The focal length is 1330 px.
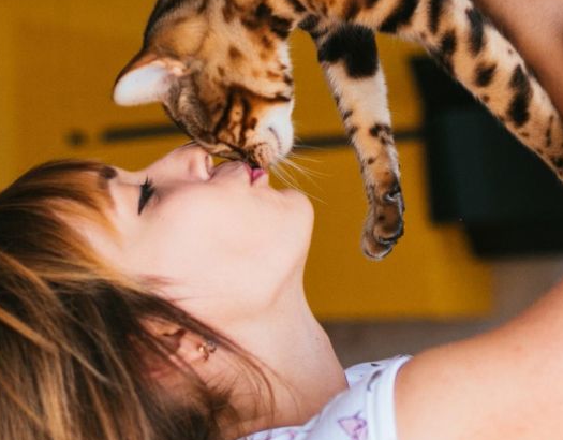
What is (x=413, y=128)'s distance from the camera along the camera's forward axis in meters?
2.98

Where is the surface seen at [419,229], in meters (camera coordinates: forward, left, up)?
(3.00, -0.31, -0.02)

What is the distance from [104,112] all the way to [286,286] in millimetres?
2640

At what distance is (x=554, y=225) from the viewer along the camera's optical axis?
115 inches

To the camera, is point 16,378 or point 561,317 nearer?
point 561,317

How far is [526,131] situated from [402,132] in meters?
1.90

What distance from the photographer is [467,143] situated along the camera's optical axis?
283 centimetres

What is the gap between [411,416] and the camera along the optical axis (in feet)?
2.53

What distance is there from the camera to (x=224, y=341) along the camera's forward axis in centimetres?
101

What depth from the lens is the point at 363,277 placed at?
3.10 meters

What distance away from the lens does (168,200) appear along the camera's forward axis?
1.03 metres

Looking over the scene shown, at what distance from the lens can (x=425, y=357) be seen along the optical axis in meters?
0.80

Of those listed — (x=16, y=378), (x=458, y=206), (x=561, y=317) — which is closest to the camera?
(x=561, y=317)

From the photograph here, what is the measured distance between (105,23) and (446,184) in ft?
4.09

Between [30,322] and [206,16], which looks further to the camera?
[206,16]

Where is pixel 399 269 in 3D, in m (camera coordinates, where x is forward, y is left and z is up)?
(3.04, -0.27, -0.11)

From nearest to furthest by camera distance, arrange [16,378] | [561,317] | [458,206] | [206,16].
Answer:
1. [561,317]
2. [16,378]
3. [206,16]
4. [458,206]

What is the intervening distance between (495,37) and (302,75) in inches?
75.5

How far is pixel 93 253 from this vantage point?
3.32ft

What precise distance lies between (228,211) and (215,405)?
15cm

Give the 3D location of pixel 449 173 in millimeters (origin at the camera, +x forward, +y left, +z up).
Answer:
(2860, -365, 101)

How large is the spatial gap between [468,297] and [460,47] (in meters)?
2.04

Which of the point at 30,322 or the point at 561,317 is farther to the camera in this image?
the point at 30,322
